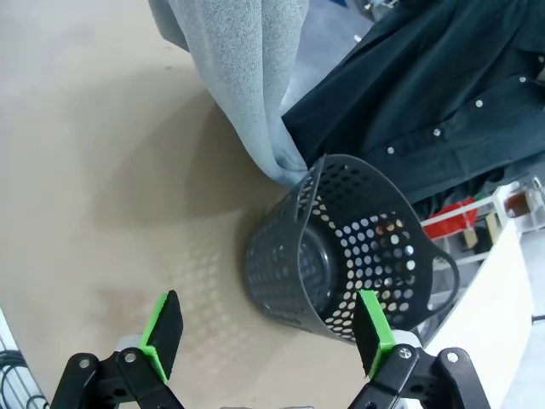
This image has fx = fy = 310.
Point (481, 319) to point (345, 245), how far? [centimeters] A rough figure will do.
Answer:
I get 68 centimeters.
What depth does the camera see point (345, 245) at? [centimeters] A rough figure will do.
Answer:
Depth: 53 centimeters.
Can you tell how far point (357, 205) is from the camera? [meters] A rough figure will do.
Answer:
About 0.47 meters.
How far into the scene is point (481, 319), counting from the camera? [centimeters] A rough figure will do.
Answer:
Roughly 81 centimeters from the viewpoint.
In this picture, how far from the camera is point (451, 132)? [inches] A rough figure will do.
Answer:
I'd say 17 inches.
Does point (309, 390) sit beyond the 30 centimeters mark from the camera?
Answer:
yes
